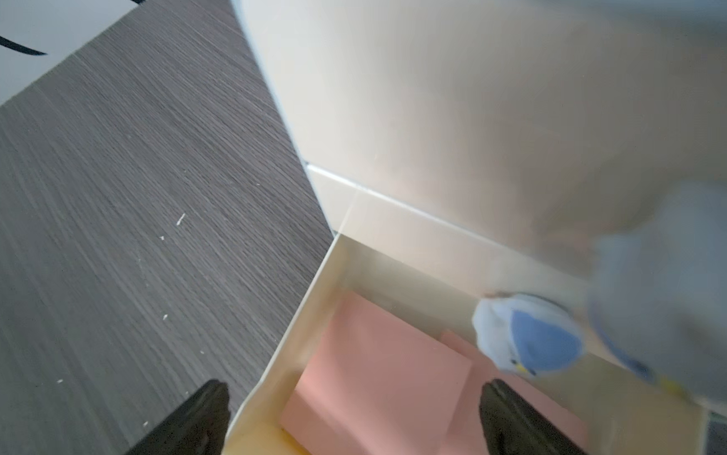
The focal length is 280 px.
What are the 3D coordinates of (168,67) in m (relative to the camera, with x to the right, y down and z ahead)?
(-0.191, -0.145, 0.274)

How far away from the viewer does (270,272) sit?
0.622ft

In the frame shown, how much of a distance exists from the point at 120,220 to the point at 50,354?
9.2 centimetres

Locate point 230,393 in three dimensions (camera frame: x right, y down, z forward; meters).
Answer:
(-0.080, 0.093, 0.165)

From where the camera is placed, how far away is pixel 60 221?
21.9 cm

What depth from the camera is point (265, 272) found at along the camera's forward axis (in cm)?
19.0

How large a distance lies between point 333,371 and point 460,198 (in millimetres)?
120

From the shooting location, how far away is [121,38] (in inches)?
11.70

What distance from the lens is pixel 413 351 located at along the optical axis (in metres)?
0.151

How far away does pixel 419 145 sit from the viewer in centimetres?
6.2

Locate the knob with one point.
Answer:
[532, 335]

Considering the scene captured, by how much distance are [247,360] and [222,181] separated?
5.02 inches

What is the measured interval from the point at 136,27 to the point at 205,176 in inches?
8.59

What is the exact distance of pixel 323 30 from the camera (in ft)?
0.170

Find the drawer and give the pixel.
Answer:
(286, 344)

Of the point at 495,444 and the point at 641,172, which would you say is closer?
the point at 641,172

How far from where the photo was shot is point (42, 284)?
0.200m

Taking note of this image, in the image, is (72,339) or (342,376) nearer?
(342,376)

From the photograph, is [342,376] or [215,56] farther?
[215,56]
